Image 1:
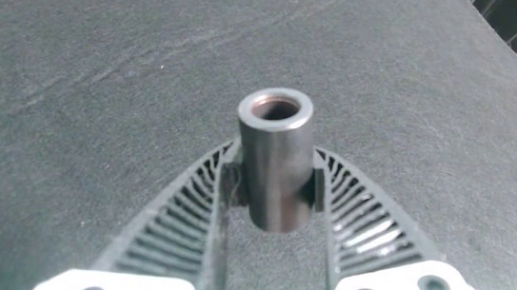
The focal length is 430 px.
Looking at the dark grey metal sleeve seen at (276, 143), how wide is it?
About 2.0 centimetres, judging by the image.
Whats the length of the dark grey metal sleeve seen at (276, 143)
That's around 4.4 centimetres.
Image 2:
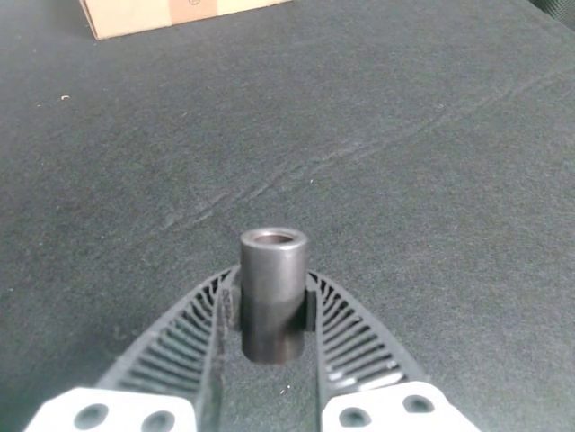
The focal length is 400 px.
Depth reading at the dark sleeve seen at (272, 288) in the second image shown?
Looks like 11.7 centimetres.
